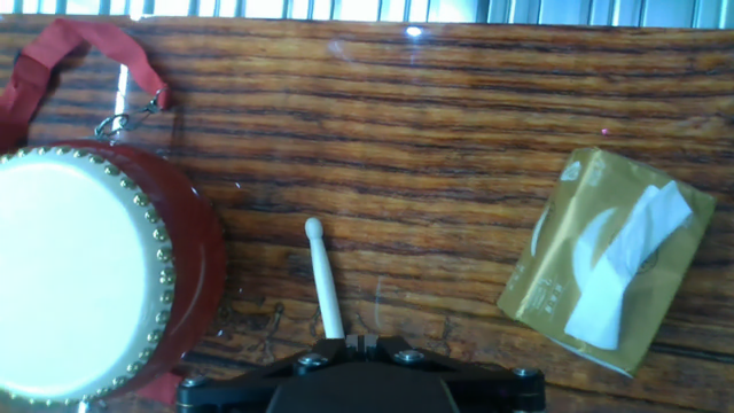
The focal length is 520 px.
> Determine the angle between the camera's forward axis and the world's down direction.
About 6 deg
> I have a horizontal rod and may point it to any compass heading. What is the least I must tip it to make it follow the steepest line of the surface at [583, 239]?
About 16 deg
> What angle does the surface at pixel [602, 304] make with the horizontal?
About 28 deg
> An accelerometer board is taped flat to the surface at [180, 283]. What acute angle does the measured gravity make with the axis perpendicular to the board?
About 88 deg
